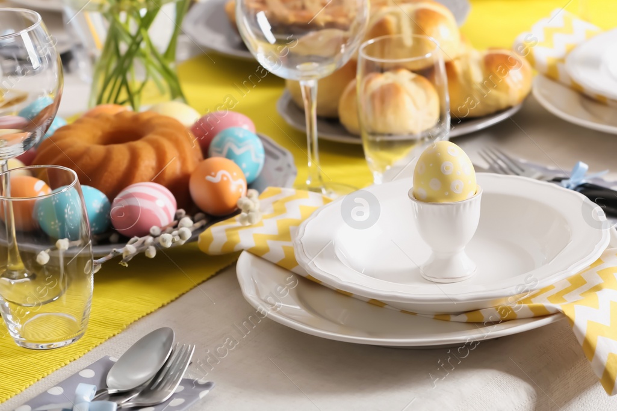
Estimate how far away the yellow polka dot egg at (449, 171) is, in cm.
170.6
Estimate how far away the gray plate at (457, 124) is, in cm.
200.6
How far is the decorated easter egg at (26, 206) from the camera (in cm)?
172.3
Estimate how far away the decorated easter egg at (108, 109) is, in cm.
191.2
